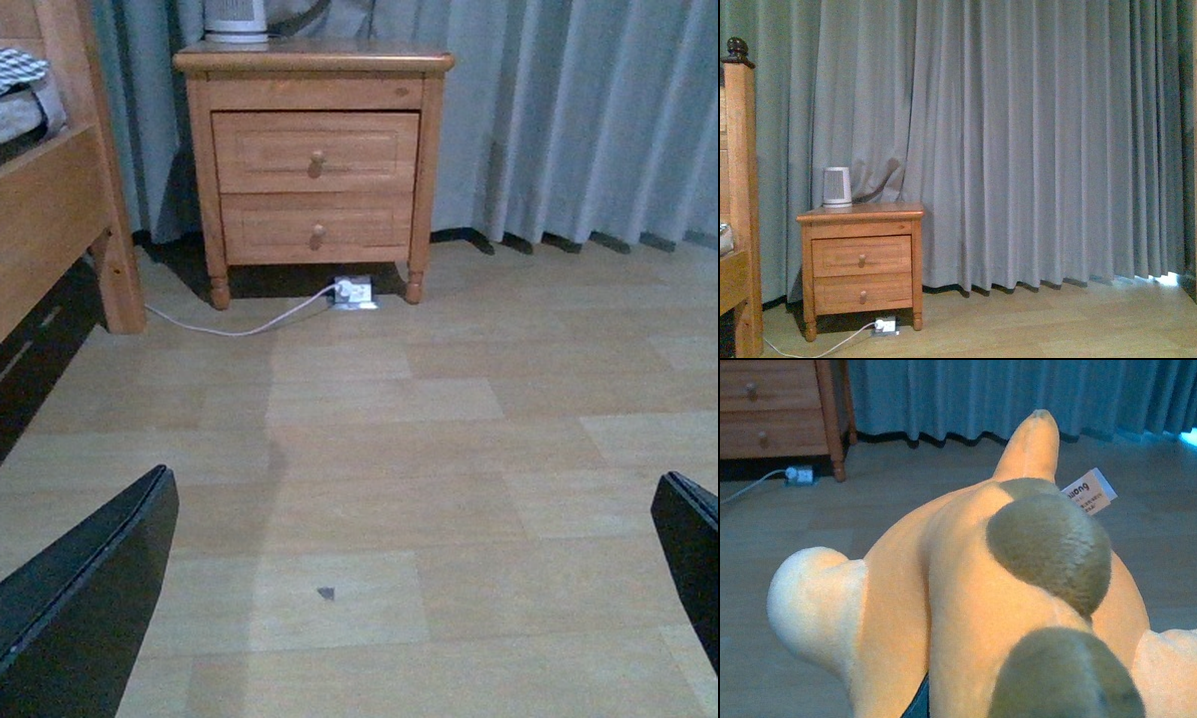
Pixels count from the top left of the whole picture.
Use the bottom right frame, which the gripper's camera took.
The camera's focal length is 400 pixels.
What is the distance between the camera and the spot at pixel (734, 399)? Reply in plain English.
Somewhere near 109.3 centimeters.
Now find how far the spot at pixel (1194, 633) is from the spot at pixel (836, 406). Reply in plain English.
It's about 115.9 centimeters.
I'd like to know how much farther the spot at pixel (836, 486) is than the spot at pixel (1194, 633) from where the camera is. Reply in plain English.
115.5 centimeters more distance.
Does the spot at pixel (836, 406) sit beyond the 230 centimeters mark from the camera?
no
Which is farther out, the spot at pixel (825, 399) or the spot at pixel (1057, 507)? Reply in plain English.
The spot at pixel (825, 399) is further away.
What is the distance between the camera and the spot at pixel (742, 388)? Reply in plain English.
108.0 centimeters, roughly.
